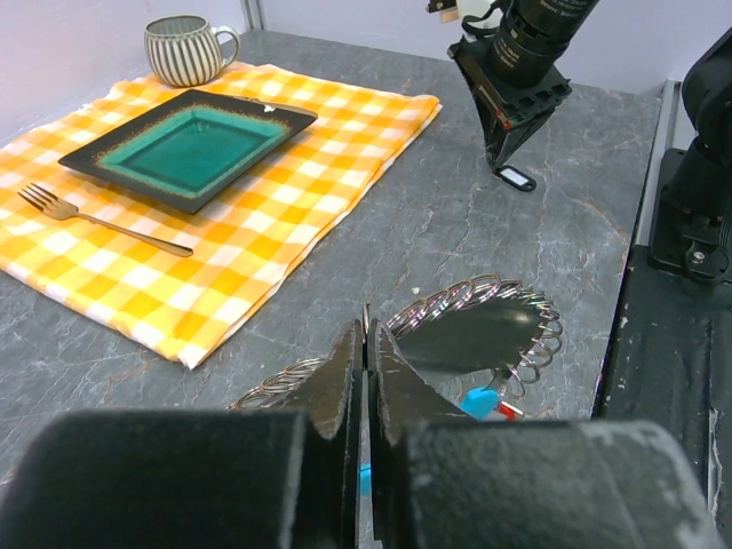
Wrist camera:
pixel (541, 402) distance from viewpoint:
30.2 cm
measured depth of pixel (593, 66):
64.8 cm
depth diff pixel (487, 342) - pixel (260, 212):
-25.2 cm
